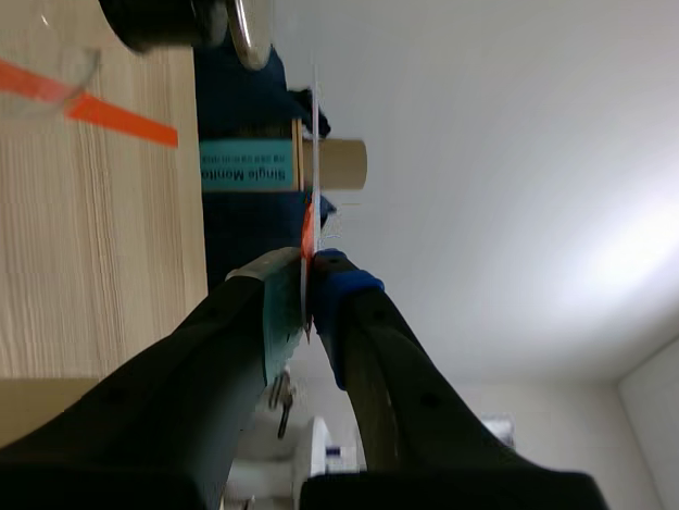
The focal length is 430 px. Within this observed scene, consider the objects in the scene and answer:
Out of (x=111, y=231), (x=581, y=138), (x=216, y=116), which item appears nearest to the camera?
(x=111, y=231)

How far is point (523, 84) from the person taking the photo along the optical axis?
1080 millimetres

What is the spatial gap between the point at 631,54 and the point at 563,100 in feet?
0.571

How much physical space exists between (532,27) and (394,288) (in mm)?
1112

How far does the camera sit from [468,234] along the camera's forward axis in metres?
1.532

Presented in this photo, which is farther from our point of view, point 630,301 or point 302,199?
point 630,301

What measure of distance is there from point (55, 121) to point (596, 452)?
303.1 cm

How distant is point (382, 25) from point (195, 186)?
2.402ft

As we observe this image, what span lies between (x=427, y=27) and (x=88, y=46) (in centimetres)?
101.0

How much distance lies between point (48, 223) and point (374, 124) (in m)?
1.026

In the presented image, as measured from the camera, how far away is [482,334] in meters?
2.145

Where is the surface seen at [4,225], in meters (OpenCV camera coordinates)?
(-0.176, -0.015, 0.225)

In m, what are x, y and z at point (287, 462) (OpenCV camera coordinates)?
(-0.288, 1.144, 2.340)

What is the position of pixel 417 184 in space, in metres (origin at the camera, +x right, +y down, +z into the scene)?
(0.249, -0.225, 1.350)

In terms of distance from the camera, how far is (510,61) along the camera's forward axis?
1.037m

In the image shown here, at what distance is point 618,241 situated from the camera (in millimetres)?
1535

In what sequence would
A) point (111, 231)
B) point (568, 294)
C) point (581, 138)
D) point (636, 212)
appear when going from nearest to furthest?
1. point (111, 231)
2. point (581, 138)
3. point (636, 212)
4. point (568, 294)

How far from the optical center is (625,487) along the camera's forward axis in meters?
2.340

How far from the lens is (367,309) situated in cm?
9.4

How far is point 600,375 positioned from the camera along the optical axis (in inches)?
99.69

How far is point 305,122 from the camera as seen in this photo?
584 mm

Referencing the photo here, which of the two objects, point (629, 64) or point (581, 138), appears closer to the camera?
point (629, 64)

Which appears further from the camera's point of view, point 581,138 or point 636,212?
point 636,212
